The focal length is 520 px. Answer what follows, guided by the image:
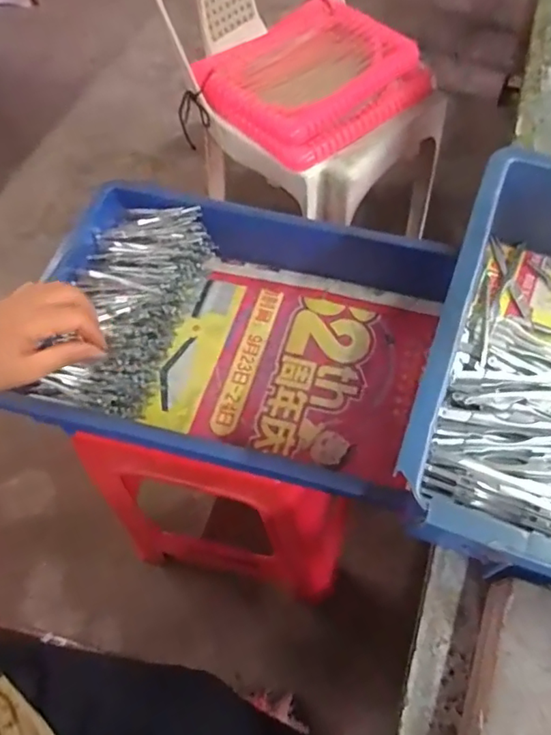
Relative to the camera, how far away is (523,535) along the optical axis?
0.754 feet

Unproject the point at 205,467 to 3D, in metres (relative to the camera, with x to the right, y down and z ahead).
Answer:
(-0.066, 0.101, 0.518)

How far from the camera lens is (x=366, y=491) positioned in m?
0.421

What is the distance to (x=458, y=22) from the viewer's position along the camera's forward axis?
1.918 metres

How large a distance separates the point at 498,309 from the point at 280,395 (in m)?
0.248

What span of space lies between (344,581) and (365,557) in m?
0.056

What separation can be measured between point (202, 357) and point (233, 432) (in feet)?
0.318

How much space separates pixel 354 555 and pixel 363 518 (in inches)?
2.73

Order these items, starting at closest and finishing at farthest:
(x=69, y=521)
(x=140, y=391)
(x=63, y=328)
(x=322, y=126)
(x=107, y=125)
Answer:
1. (x=63, y=328)
2. (x=140, y=391)
3. (x=322, y=126)
4. (x=69, y=521)
5. (x=107, y=125)

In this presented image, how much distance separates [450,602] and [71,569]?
82.1 centimetres

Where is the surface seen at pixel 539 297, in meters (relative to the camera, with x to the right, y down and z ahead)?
(0.206, -0.053, 0.394)

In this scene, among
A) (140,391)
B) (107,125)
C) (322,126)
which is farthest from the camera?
(107,125)

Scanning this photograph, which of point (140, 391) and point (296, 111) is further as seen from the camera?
point (296, 111)

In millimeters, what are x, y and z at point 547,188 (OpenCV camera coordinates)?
(200, -128, 375)

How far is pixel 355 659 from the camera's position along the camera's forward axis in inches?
30.67

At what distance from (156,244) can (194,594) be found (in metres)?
0.665

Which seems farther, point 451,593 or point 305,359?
point 305,359

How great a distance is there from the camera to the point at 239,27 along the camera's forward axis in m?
1.051

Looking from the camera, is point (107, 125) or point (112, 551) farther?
point (107, 125)

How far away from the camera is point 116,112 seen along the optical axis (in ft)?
5.938

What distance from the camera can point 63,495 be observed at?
3.327ft

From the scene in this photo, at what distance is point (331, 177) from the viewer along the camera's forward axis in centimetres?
87.9

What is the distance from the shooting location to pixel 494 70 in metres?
1.895
